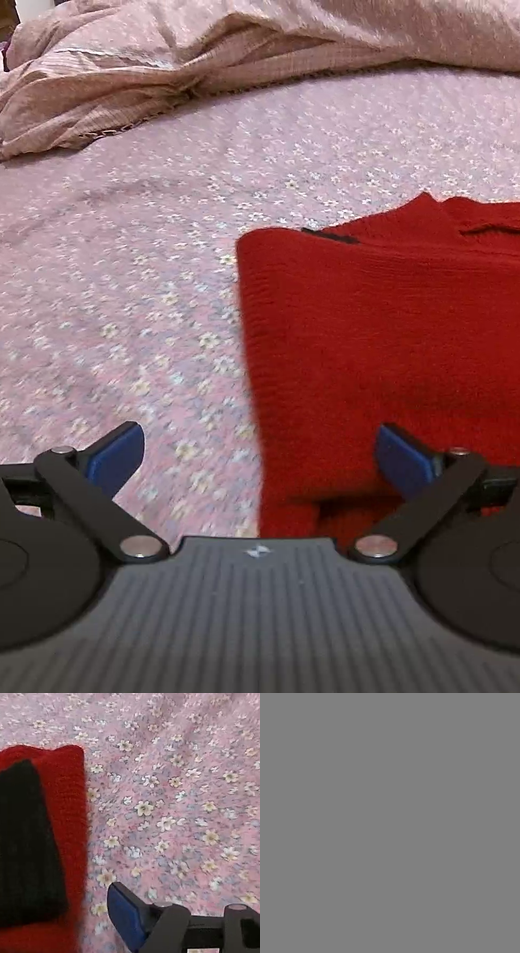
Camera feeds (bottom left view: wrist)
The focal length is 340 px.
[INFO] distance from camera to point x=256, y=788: 9.2 inches
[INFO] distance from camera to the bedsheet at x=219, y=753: 10.0 inches
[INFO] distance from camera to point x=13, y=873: 6.3 inches
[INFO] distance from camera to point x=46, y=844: 6.6 inches
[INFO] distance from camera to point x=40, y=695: 13.2 inches
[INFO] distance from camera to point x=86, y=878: 7.7 inches
